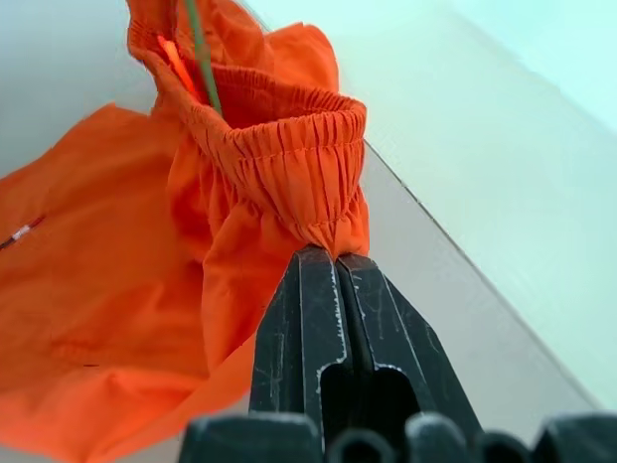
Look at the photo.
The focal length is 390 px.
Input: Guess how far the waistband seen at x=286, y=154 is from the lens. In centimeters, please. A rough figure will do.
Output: 9 cm
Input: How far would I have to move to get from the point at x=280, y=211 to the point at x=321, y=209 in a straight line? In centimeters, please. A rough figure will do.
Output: 1 cm
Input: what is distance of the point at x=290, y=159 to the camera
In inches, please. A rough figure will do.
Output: 4 in
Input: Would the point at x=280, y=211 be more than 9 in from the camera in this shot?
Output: No
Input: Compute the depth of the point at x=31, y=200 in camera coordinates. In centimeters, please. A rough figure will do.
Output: 26 cm
